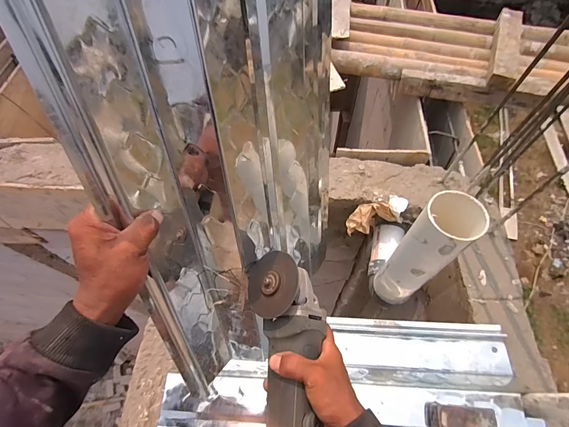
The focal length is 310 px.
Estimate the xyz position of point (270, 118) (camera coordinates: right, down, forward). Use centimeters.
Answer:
(-1.6, -10.8, 35.9)

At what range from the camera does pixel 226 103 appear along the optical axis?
30.1 centimetres

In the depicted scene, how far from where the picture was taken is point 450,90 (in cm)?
84.4

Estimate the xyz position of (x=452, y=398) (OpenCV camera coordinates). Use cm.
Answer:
(27.0, 29.6, 50.5)

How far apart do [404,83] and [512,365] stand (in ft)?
2.307

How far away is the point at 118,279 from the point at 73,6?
212 millimetres

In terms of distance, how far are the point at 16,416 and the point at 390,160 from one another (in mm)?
816

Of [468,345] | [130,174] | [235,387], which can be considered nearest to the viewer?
[130,174]

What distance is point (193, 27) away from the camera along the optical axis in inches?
9.89

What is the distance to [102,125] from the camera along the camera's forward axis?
0.264m

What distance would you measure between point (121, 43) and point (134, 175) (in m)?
0.112

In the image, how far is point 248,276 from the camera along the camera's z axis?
42.1cm

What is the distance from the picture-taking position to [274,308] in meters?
0.381

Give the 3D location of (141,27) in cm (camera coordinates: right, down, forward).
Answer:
(-11.7, -15.2, 25.7)

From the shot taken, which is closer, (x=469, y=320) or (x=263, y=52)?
(x=263, y=52)

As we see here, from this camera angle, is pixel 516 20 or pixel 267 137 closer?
pixel 267 137

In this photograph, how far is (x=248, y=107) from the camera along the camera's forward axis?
1.073ft

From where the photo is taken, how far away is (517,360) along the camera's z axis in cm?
56.6

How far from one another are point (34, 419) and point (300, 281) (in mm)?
279

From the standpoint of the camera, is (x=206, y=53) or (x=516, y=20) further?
(x=516, y=20)

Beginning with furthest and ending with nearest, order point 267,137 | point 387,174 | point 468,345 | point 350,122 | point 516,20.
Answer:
point 350,122 → point 516,20 → point 387,174 → point 468,345 → point 267,137

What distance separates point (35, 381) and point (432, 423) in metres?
0.511

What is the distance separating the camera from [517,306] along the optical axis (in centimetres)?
60.8
